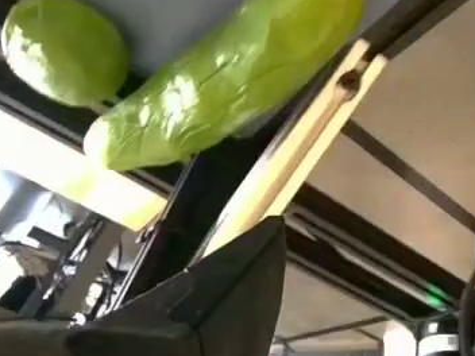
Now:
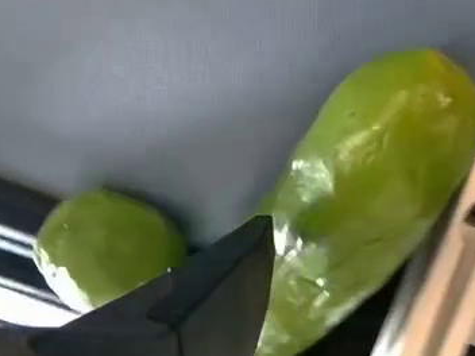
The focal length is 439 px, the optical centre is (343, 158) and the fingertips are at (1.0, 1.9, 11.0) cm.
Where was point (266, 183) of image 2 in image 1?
[208, 23]
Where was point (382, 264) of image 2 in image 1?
[285, 85]
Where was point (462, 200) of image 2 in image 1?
[339, 68]
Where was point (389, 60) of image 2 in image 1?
out of view
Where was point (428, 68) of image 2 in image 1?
out of view
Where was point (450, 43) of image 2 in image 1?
out of view
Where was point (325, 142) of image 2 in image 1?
out of view
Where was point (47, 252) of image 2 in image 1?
[20, 27]
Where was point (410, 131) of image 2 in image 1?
[320, 8]
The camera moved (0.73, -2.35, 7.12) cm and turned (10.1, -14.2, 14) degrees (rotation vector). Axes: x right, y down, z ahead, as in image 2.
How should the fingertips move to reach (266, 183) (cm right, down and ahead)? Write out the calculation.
In image 1: (208, 23)
Lens distortion: small
Corrected for the turn = (208, 23) rotated by (-10.1, 14.2, -14) degrees = (305, 129)
Parallax in y = 129 - 183 = -54 px
Pixels from centre = 129 - 158 = -29 px
Depth = (focal length * move down - pixels from centre * move ahead) / parallax = (439 * (-2.35) - (-29) * 7.12) / (-54) = (-1031.65 - (-206.48)) / (-54) = -825.17 / (-54) = 15.3 cm
Right of the camera = (x - centre x) * depth / focal length = (266 - 343) * 15.3 / 439 = -2.7 cm
Down from the camera = (y - centre y) * depth / focal length = (183 - 158) * 15.3 / 439 = 0.9 cm
Offset = (right, down, depth) - fingertips = (-2.7, 0.9, 15.3) - (1.0, 1.9, 11.0) = (-3.7, -1.0, 4.3) cm
If I closed now, would that point be between the fingertips? no
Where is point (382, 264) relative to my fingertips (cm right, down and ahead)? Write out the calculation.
In image 1: (285, 85)
Lens distortion: small
Corrected for the turn = (285, 85) rotated by (-10.1, 14.2, -14) degrees = (387, 166)
Parallax in y = 166 - 264 = -98 px
Pixels from centre = 166 - 158 = 8 px
Depth = (focal length * move down - pixels from centre * move ahead) / parallax = (439 * (-2.35) - 8 * 7.12) / (-98) = (-1031.65 - 56.96) / (-98) = -1088.61 / (-98) = 11.1 cm
Right of the camera = (x - centre x) * depth / focal length = (382 - 343) * 11.1 / 439 = 1.0 cm
Down from the camera = (y - centre y) * depth / focal length = (264 - 158) * 11.1 / 439 = 2.7 cm
Offset = (right, down, depth) - fingertips = (1.0, 2.7, 11.1) - (1.0, 1.9, 11.0) = (0.0, 0.8, 0.1) cm
If I closed now, would that point be between the fingertips? yes
